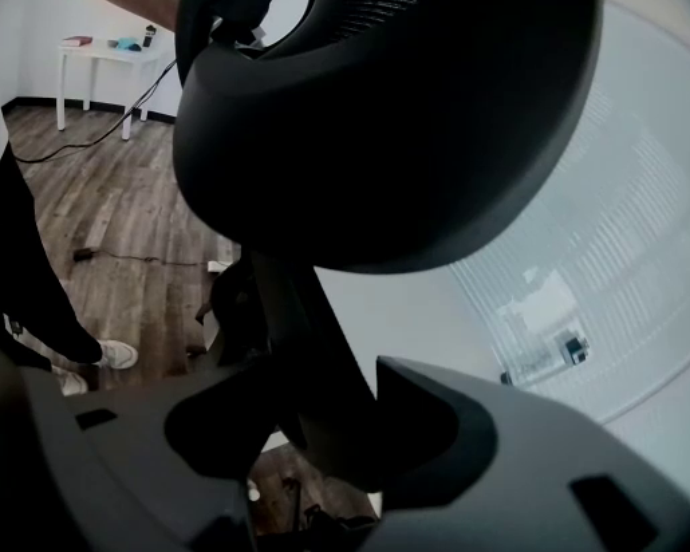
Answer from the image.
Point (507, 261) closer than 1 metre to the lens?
Yep.

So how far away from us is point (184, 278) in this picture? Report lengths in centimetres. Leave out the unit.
94.2

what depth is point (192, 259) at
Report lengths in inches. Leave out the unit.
40.5

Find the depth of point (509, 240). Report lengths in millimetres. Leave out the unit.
520

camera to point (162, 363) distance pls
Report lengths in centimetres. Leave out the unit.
67.1

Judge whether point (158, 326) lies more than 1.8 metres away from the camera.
Nope.

